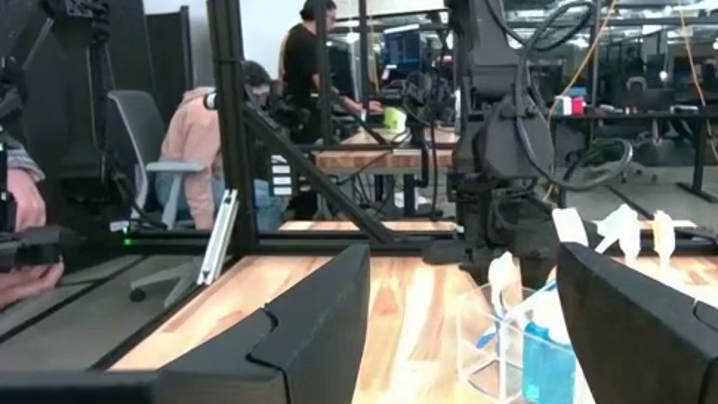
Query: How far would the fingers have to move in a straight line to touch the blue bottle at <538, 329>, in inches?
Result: 12.4
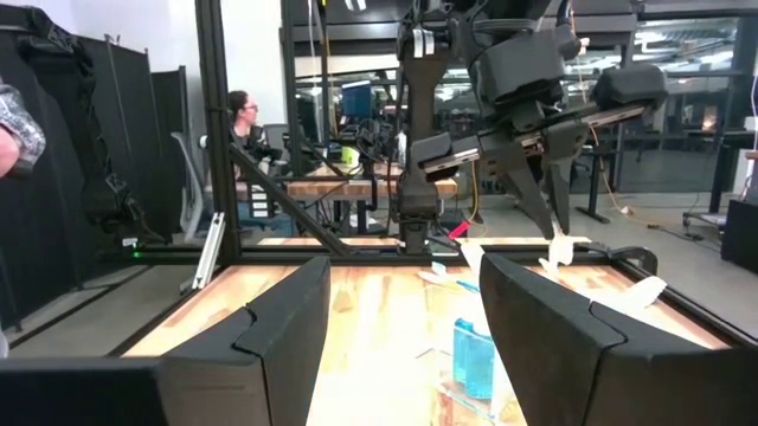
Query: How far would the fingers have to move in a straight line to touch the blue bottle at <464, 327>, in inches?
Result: 11.7
